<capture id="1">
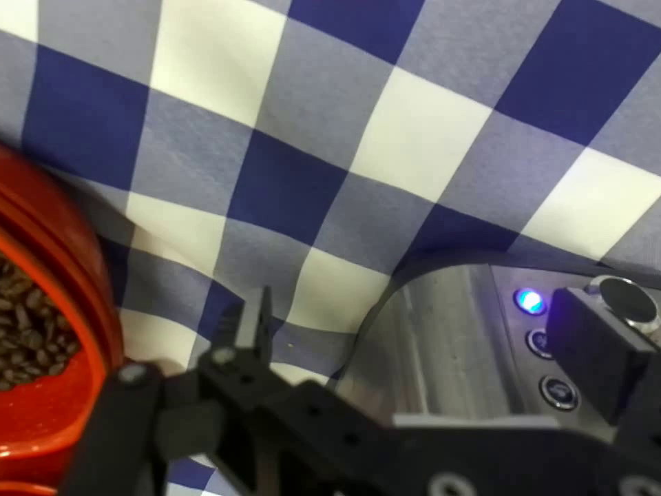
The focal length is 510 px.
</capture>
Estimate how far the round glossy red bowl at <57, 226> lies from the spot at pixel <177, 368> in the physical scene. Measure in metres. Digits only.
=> 0.13
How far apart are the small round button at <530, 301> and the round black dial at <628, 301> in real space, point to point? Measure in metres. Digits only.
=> 0.03
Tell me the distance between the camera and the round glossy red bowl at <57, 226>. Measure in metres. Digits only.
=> 0.16
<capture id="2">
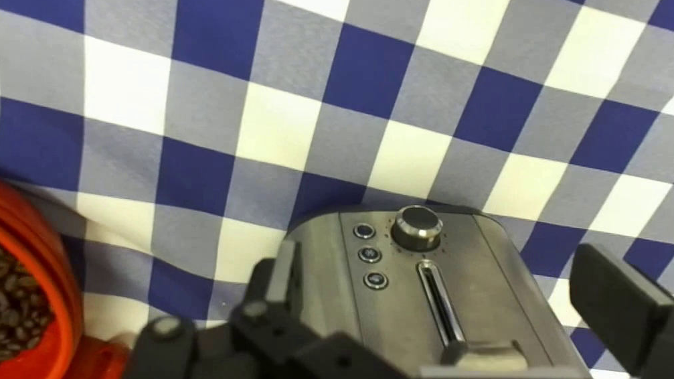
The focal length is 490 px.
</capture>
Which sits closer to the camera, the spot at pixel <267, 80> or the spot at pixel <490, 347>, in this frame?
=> spot at pixel <490, 347>
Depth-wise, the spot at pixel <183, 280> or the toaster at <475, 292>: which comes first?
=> toaster at <475, 292>
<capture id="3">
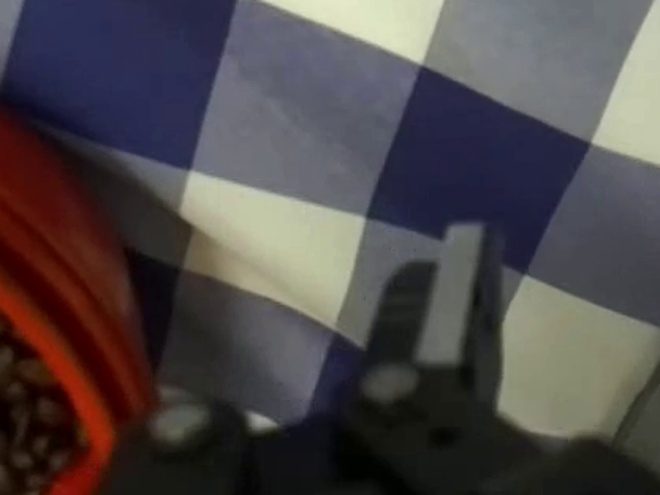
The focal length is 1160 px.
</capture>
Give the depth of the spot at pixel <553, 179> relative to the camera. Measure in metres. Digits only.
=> 0.25
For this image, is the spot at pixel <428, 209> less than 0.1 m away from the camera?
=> No.
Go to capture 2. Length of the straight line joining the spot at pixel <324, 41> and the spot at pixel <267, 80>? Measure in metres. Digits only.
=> 0.04
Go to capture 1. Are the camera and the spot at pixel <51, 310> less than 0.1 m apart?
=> No.
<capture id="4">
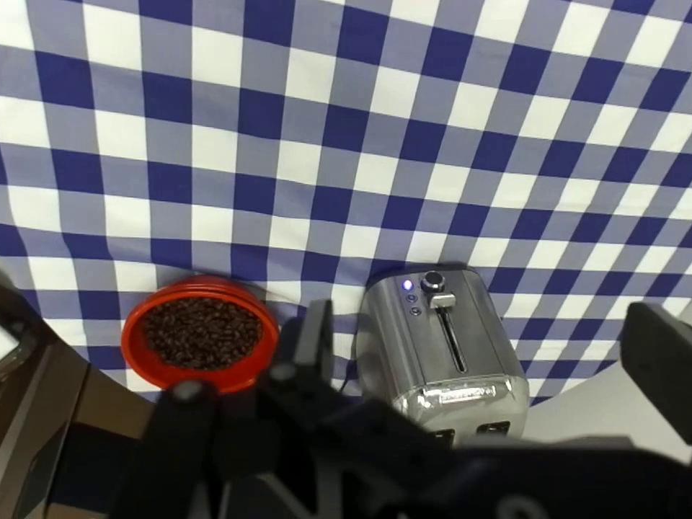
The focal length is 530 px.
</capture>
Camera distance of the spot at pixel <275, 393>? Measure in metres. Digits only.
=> 0.11
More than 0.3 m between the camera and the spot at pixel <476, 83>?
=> Yes.
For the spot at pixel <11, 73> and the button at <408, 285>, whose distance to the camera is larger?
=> button at <408, 285>
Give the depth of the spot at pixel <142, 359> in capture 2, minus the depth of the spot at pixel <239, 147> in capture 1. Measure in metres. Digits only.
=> -0.09
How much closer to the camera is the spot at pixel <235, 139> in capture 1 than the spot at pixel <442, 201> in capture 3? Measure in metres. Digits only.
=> 0.07
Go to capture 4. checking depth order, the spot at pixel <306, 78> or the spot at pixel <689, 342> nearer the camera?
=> spot at pixel <689, 342>
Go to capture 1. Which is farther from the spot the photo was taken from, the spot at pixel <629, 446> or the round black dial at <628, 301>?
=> round black dial at <628, 301>
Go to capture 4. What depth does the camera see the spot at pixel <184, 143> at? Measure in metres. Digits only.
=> 0.50
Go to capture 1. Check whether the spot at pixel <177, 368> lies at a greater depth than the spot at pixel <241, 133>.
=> Yes.
